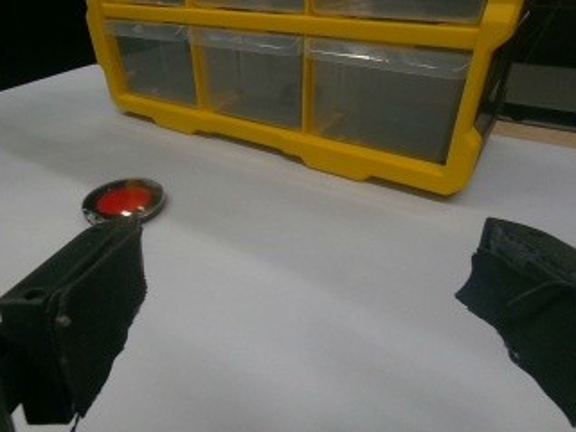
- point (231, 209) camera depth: 29.5 cm
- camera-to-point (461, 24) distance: 24.3 cm
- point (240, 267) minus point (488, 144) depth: -14.0 cm
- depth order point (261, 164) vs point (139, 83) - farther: point (139, 83)
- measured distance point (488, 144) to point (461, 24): 17.1 cm
